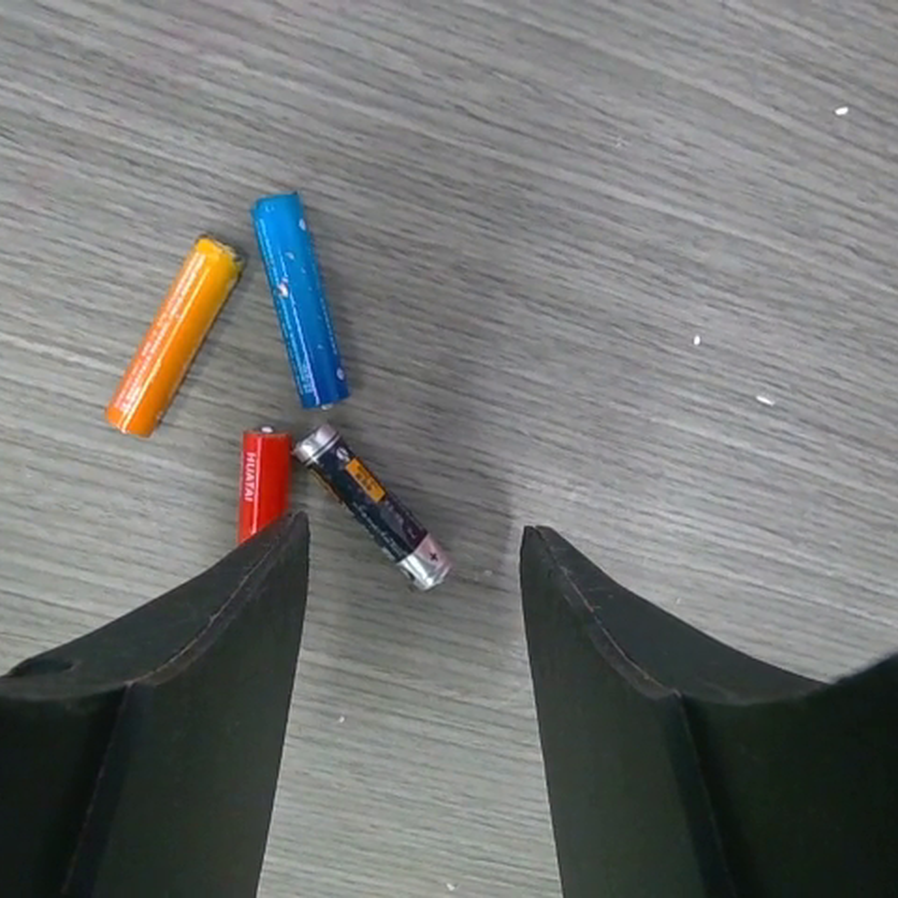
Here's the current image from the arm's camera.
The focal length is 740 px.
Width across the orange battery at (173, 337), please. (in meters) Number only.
0.010
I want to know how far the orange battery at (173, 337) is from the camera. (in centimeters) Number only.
14.5
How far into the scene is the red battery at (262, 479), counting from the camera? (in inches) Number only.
5.9
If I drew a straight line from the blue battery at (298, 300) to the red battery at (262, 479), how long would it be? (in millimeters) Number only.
37
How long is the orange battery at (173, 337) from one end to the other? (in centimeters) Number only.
4.2
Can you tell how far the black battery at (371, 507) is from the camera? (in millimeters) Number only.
155
